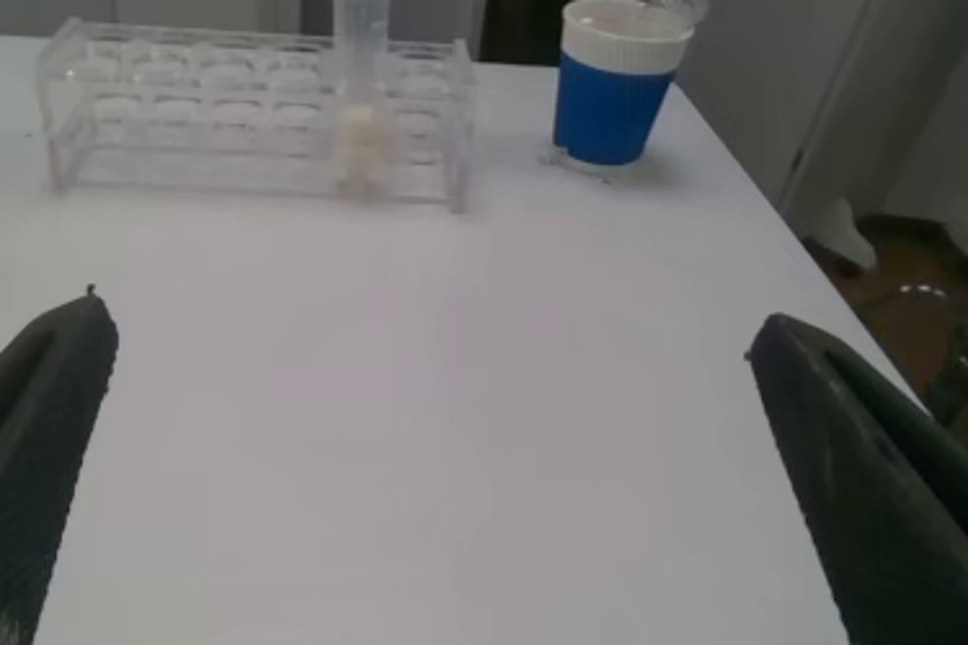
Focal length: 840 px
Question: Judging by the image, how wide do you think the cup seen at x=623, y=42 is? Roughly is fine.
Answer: 0.06 m

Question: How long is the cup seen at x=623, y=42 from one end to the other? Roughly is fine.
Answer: 0.10 m

